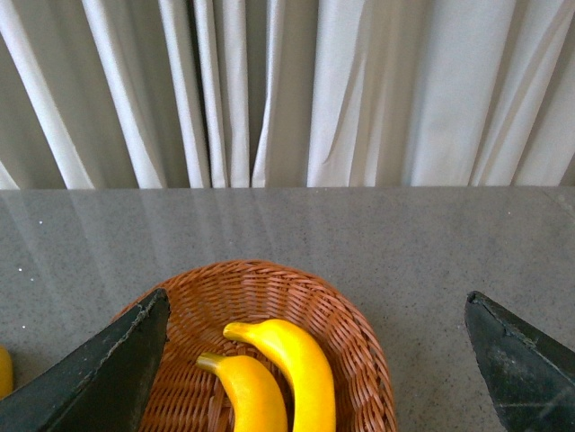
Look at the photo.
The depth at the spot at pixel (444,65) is 521 mm.
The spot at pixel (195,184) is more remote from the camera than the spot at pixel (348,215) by 88 mm.
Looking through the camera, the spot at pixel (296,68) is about 545 mm away.
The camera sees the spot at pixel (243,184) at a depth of 657 mm.
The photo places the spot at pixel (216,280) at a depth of 365 mm.
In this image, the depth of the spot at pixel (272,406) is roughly 267 mm.
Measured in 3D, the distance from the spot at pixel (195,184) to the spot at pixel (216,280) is 336 mm.
